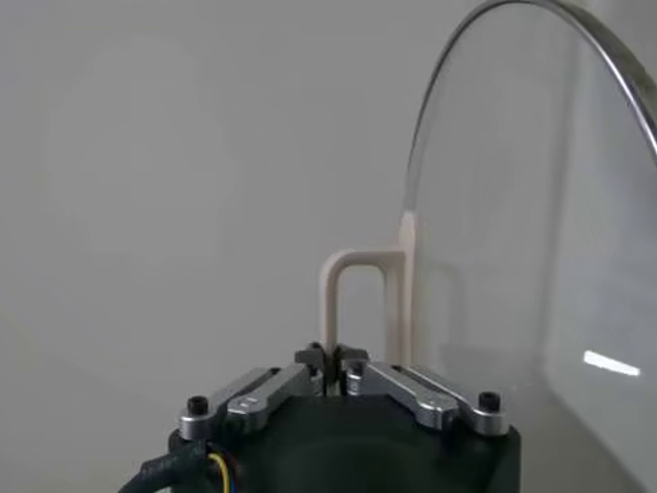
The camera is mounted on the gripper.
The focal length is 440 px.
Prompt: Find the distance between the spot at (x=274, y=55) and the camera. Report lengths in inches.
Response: About 21.0 in.

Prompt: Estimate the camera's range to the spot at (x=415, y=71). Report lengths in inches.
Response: The camera is 21.1 in from the spot at (x=415, y=71).

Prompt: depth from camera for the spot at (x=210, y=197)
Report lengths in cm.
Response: Somewhere near 55.3 cm.

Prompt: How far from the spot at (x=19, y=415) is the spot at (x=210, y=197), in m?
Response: Straight line: 0.404 m.

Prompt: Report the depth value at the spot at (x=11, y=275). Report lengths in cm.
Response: Estimated at 55.8 cm.

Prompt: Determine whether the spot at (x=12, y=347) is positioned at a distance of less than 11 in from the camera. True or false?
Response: False

